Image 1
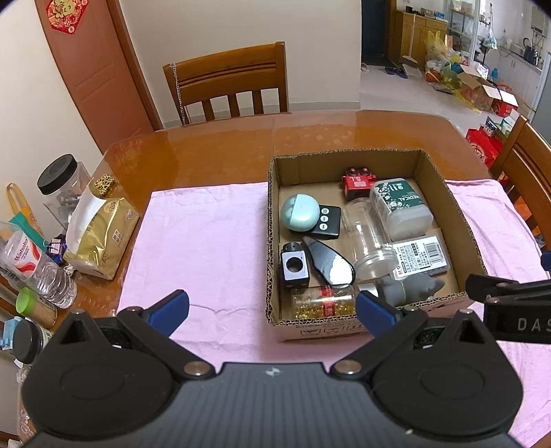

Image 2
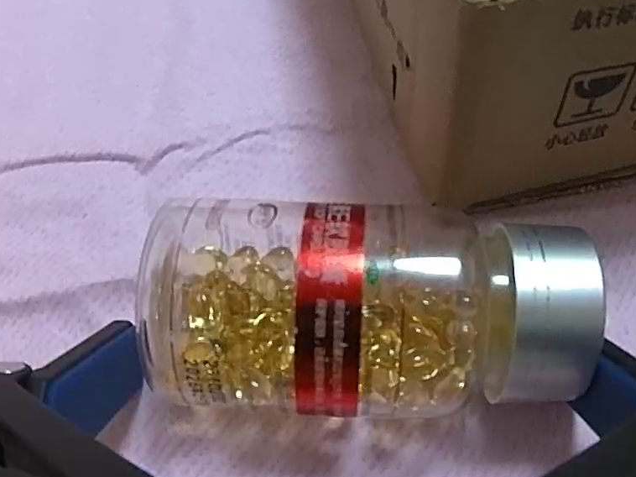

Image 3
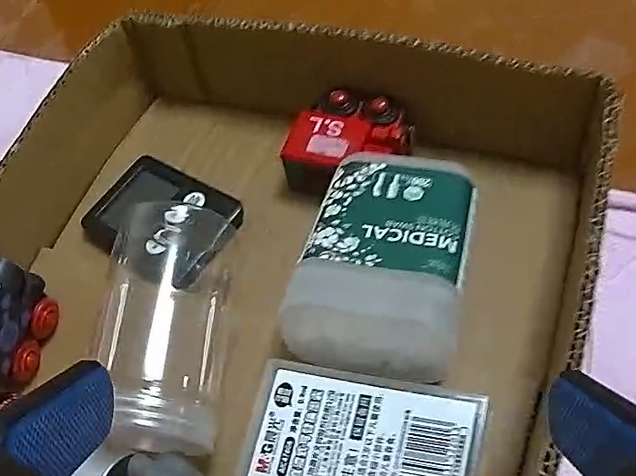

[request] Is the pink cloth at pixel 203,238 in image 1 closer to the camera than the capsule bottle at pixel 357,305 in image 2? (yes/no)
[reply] no
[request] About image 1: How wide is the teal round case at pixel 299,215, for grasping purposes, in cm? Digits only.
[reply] 5.1
